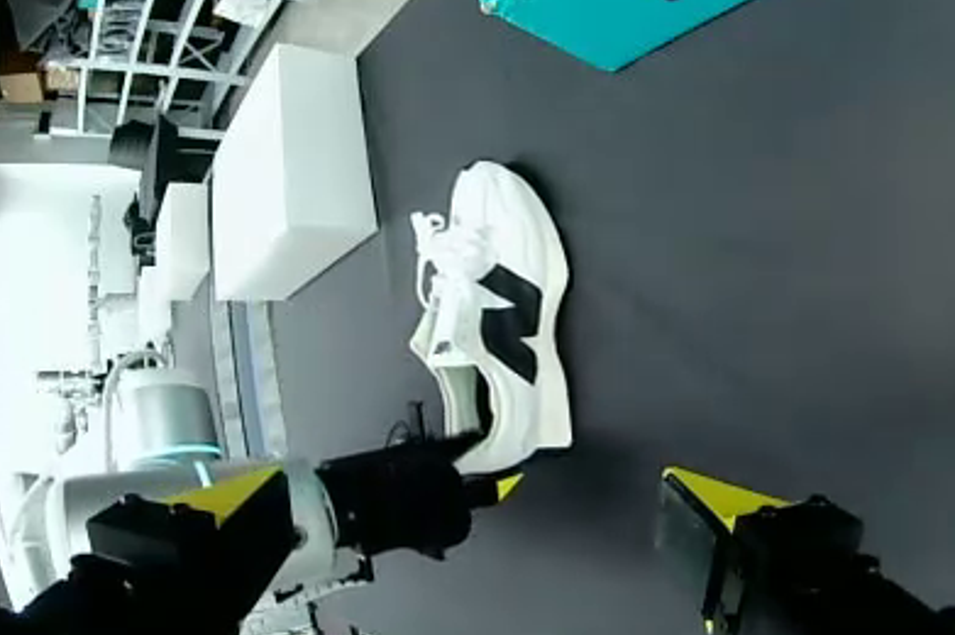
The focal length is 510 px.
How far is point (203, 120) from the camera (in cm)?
427.5
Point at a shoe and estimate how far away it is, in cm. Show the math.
Pixel: (497, 264)
Endpoints: (487, 162), (492, 469)
Apparent size = √((492 − 487)² + (469 − 162)²) = 307 px
Actual size ≈ 28.1 cm
Depth = focal length × actual size ÷ apparent size = 510 × 28.1 ÷ 307 = 46.7 cm
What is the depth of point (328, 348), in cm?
83.0
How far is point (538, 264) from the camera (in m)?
0.45
